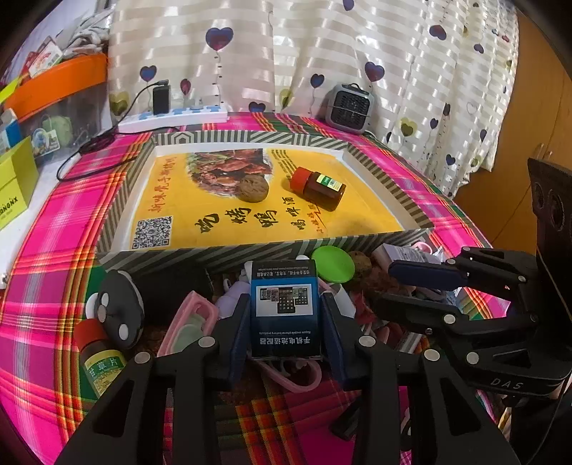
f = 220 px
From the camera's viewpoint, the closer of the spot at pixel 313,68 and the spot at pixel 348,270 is the spot at pixel 348,270.
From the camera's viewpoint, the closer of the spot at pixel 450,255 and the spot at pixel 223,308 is the spot at pixel 223,308.
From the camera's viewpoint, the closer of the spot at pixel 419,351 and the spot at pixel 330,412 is the spot at pixel 330,412.
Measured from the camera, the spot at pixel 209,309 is 108 mm away.
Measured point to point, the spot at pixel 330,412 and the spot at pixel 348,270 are 99 mm apart.
